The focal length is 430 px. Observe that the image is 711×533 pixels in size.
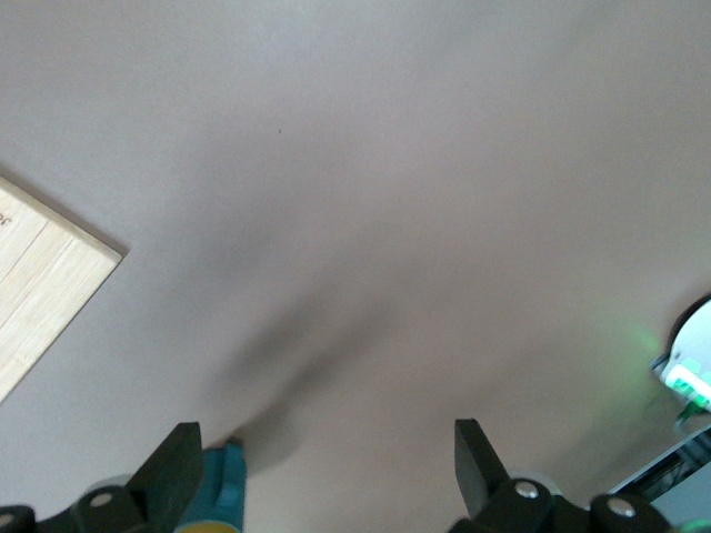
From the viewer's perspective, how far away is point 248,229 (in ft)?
1.328

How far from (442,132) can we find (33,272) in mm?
388

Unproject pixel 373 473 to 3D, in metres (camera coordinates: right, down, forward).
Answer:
(0.021, 0.280, 0.583)

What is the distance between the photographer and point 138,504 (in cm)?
10.9

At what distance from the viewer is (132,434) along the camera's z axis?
49.2 centimetres

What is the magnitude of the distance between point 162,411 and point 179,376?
5.4 cm

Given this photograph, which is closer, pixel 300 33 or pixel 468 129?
pixel 300 33

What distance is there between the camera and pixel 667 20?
378mm

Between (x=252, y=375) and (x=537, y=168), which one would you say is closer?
(x=537, y=168)

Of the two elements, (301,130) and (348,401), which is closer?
(301,130)

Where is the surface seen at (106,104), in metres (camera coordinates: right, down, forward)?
(-0.202, -0.131, 0.342)

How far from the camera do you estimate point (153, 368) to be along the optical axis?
45.6 centimetres

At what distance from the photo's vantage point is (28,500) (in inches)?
20.02

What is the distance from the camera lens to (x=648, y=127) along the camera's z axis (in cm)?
42.0

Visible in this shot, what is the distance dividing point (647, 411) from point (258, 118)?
0.655 m

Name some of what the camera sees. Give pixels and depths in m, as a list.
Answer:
- cup [222, 490]: 0.455 m

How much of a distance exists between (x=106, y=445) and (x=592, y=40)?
25.75 inches

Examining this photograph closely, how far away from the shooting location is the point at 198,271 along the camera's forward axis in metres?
0.416
